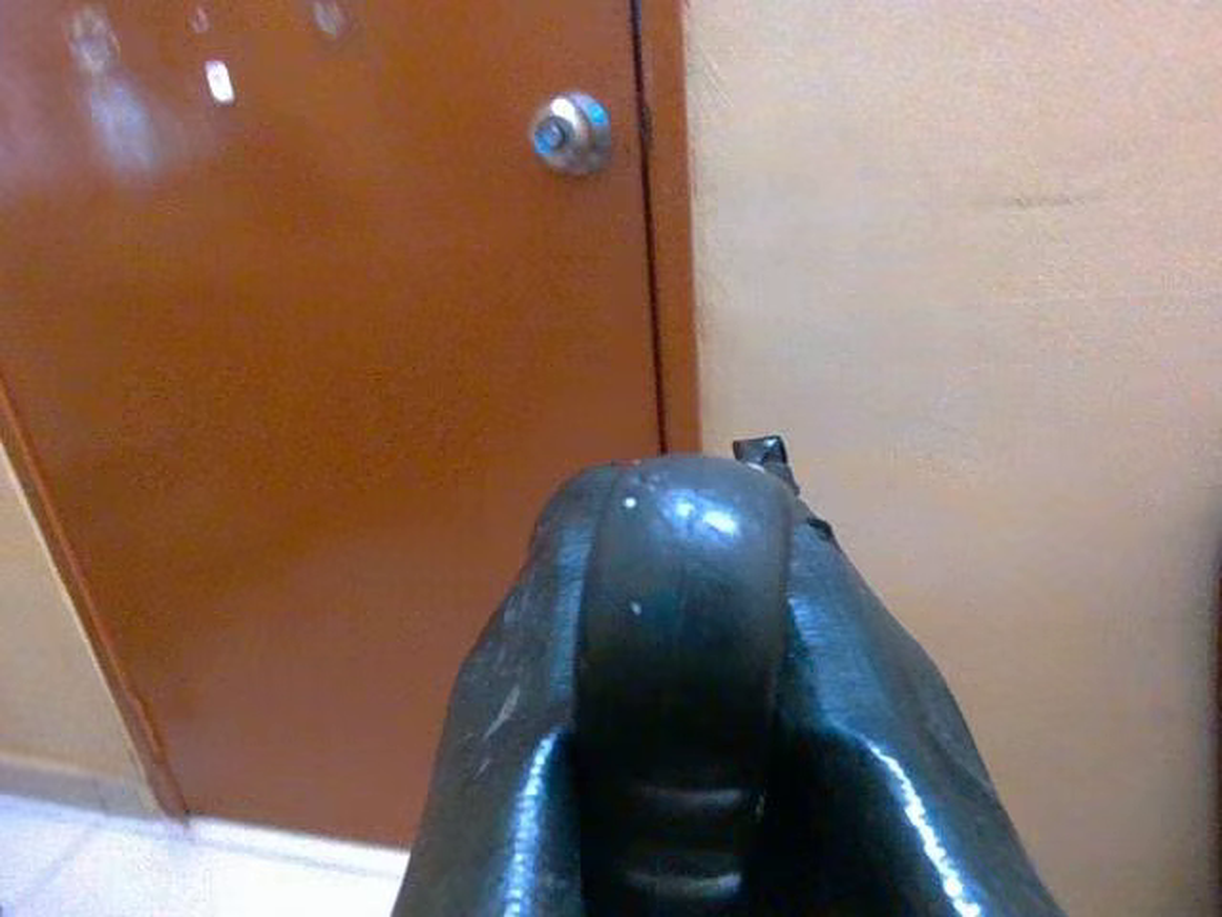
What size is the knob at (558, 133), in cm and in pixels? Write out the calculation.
Physical span ≈ 6.2 cm
Endpoints: (529, 133), (610, 133)
Span in pixels = 610 - 529 = 81 px
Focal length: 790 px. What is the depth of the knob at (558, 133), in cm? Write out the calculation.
Depth = focal length * physical span / span in pixels = 790 * 6.2 / 81 = 60.5 cm
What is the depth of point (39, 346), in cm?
86.7
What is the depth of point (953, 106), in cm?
54.3
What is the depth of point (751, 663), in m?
0.058
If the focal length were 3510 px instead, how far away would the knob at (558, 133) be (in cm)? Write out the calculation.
Depth = focal length * physical span / span in pixels = 3510 * 6.2 / 81 = 268.7 cm
